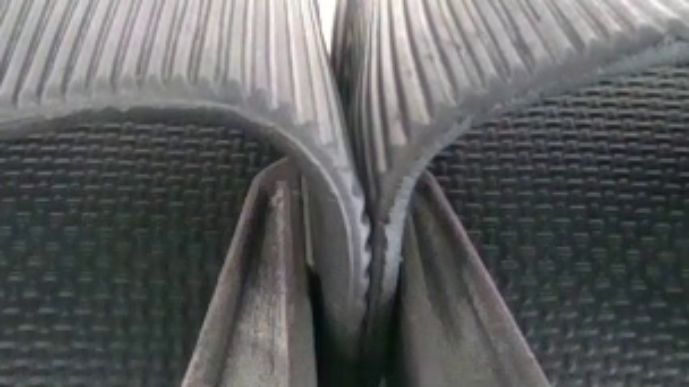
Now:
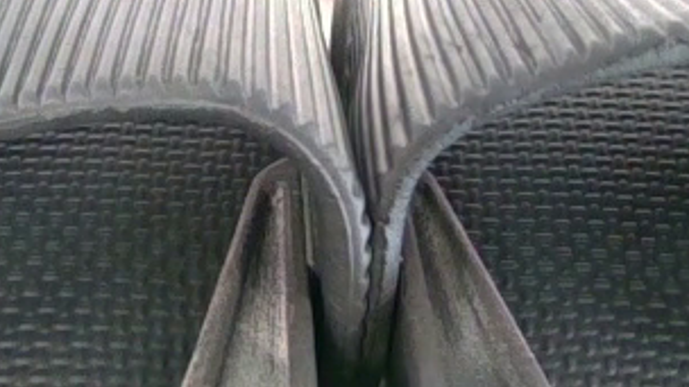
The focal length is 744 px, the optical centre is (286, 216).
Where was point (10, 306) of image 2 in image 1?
moved
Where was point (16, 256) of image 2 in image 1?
moved
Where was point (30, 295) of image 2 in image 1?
moved
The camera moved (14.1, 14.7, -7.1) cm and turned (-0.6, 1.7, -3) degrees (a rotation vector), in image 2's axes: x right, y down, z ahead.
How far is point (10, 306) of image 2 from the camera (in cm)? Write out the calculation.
Same point in image 1: it moved, so can't triangulate
Depth: about 11.2 cm
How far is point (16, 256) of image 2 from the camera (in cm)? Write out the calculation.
Same point in image 1: it moved, so can't triangulate
Depth: about 11.5 cm
